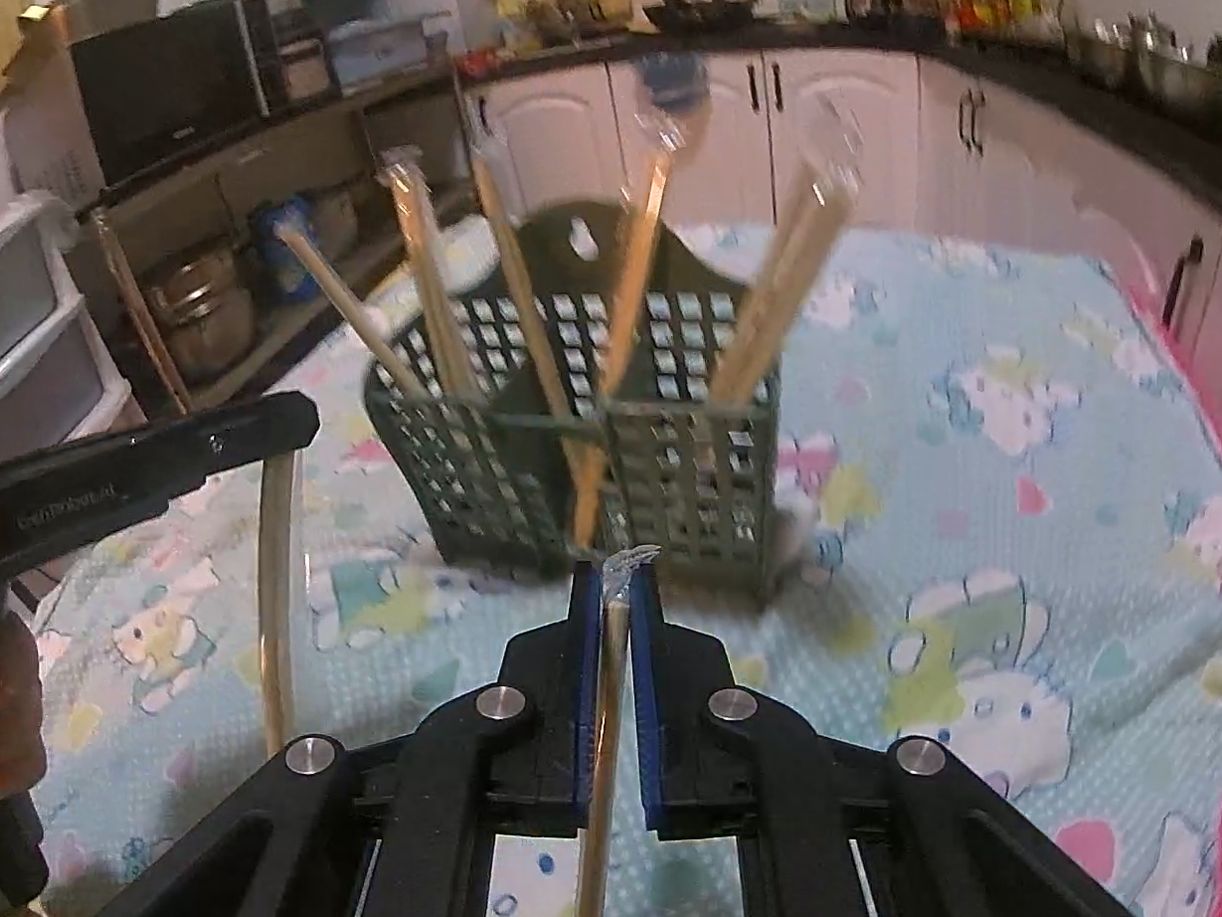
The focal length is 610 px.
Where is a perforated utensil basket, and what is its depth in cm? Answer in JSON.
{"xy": [687, 485], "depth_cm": 24.1}
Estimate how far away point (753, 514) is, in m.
0.241
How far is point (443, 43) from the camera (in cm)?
149.1
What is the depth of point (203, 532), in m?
0.360
